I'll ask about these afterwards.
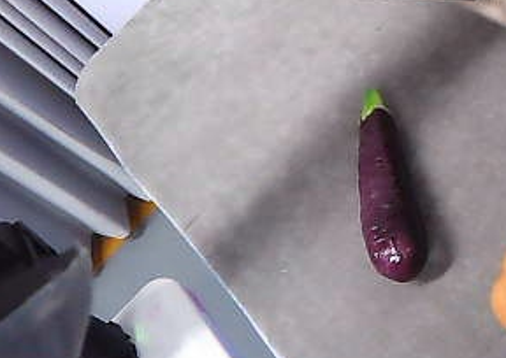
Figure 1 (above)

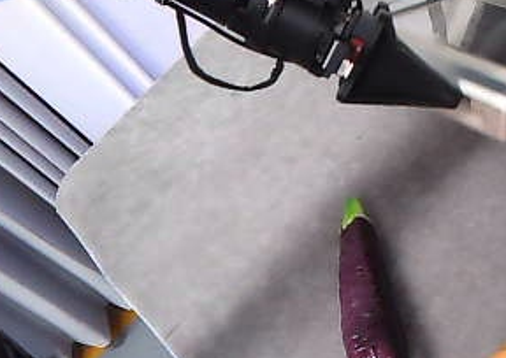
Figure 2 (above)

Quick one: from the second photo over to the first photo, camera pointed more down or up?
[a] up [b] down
b
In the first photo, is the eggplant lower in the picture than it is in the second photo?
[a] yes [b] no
b
